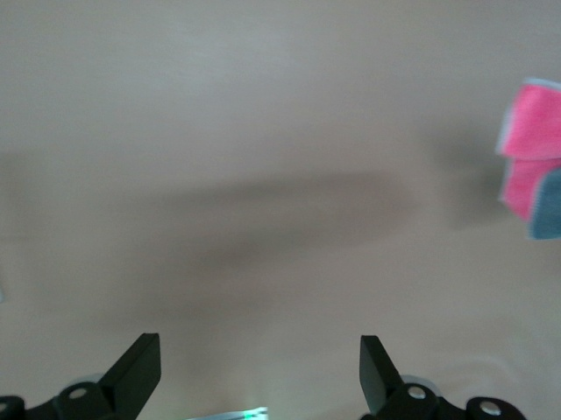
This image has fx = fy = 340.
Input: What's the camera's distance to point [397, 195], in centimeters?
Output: 56.0 centimetres
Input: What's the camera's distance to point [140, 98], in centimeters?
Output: 46.5 centimetres
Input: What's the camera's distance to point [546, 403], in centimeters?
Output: 75.9 centimetres
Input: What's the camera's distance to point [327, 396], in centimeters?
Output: 66.7 centimetres
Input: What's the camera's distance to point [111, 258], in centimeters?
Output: 52.5 centimetres
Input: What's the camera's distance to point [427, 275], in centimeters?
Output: 61.3 centimetres
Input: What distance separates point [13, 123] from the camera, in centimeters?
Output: 45.3 centimetres
